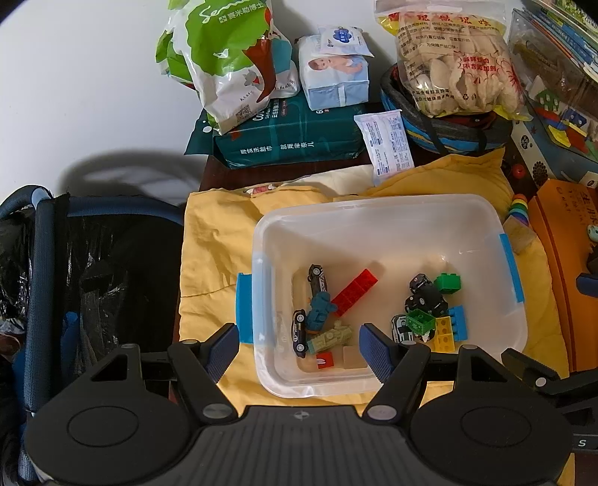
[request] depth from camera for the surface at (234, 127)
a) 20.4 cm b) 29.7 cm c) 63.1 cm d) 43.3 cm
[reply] d
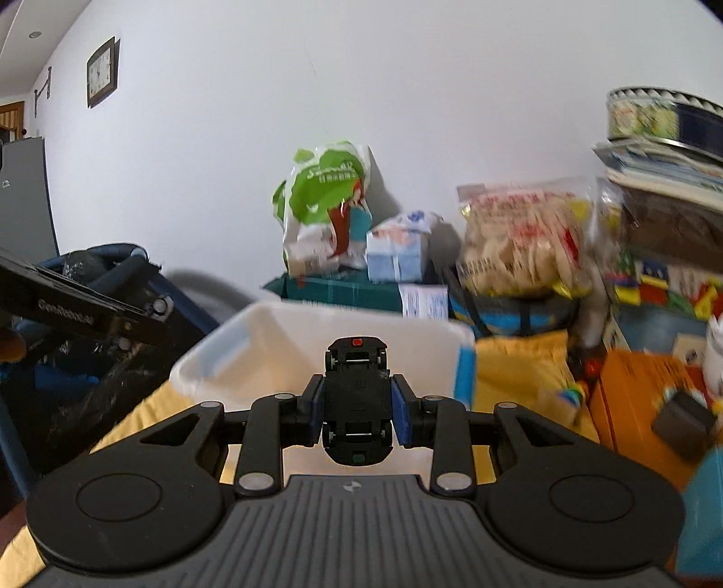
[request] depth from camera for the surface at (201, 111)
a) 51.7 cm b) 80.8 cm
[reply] b
